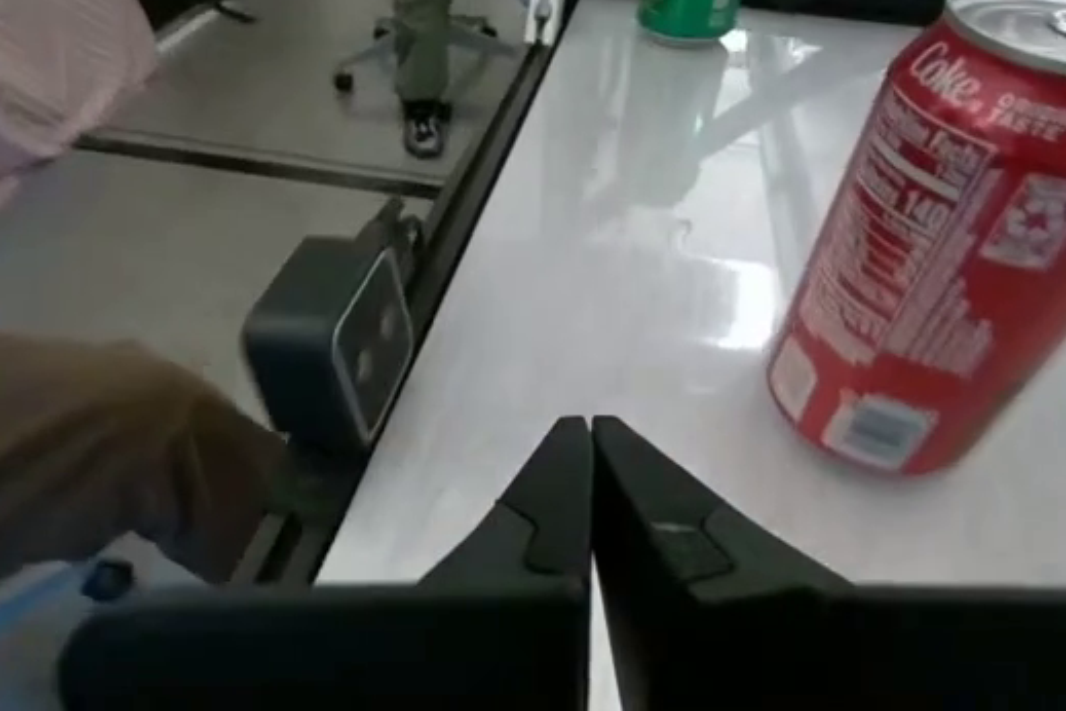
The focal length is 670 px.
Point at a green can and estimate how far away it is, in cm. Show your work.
Location: (703, 9)
Endpoints: (639, 8), (738, 8)
Size in pixels = 738 − 639 = 99 px
Physical size ≈ 6.1 cm
Distance = focal length × physical size ÷ size in pixels = 670 × 6.1 ÷ 99 = 41.3 cm
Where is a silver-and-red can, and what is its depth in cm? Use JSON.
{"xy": [1013, 185], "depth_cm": 13.3}
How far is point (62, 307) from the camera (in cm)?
136.8
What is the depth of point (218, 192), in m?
1.672
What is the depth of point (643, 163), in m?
0.331
